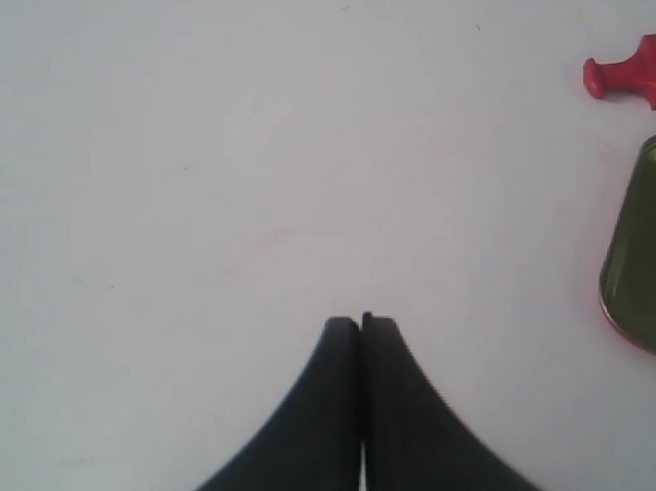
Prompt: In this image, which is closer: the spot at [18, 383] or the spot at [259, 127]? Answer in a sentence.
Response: When the spot at [18, 383] and the spot at [259, 127] are compared by distance to the camera, the closer is the spot at [18, 383].

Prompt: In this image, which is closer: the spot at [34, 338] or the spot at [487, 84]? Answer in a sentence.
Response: When the spot at [34, 338] and the spot at [487, 84] are compared by distance to the camera, the closer is the spot at [34, 338].

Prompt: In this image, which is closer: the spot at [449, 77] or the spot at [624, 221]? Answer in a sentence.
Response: When the spot at [449, 77] and the spot at [624, 221] are compared by distance to the camera, the closer is the spot at [624, 221].

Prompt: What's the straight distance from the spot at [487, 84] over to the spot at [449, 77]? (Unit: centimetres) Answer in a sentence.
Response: The actual distance between the spot at [487, 84] and the spot at [449, 77] is close to 2.4 cm.

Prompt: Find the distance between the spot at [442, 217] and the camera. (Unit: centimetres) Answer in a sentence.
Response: The depth of the spot at [442, 217] is 33.0 cm.

